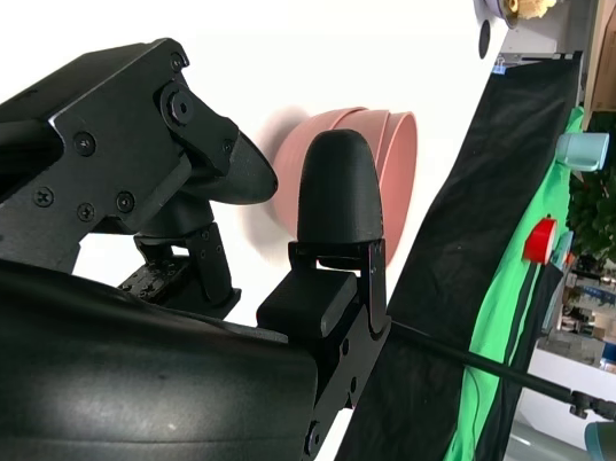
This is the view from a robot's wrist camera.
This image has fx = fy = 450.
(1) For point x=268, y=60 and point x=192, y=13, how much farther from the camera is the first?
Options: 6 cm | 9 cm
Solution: 6 cm
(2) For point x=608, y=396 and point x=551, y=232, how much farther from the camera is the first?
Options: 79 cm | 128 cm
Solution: 79 cm
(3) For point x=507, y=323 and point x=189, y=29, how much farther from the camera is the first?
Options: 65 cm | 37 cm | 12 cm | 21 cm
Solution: 65 cm
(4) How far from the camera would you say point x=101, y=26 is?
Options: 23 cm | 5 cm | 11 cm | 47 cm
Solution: 23 cm
